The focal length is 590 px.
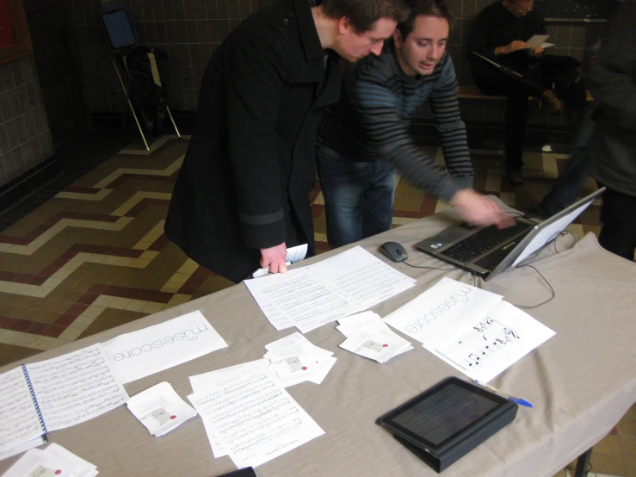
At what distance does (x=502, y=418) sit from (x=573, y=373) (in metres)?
0.27

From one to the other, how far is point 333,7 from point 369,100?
1.08 feet

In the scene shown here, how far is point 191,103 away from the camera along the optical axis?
545cm

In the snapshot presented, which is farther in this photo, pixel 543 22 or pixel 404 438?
pixel 543 22

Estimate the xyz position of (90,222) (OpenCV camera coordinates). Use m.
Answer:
(-1.49, -0.10, 3.87)

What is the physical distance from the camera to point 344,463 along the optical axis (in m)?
1.12

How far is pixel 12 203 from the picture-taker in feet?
13.6

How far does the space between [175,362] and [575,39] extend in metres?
4.22

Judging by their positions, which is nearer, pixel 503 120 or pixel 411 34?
pixel 411 34

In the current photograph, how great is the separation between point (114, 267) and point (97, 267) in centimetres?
10

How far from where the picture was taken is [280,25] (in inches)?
60.8

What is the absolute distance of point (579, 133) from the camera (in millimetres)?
2508

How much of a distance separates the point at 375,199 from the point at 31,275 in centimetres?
210

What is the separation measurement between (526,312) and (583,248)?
42 cm

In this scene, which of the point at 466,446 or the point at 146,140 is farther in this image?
the point at 146,140

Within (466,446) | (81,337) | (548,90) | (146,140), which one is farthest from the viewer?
(146,140)

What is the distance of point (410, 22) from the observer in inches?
68.6

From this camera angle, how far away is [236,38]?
1562 mm

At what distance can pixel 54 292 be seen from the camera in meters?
3.13

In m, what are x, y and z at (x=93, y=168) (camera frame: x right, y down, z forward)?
(-1.82, -0.57, 4.78)

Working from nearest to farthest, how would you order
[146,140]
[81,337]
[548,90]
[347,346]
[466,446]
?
[466,446] < [347,346] < [81,337] < [548,90] < [146,140]

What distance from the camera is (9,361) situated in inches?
102

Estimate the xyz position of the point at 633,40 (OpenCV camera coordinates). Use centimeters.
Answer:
(98, -62, 183)
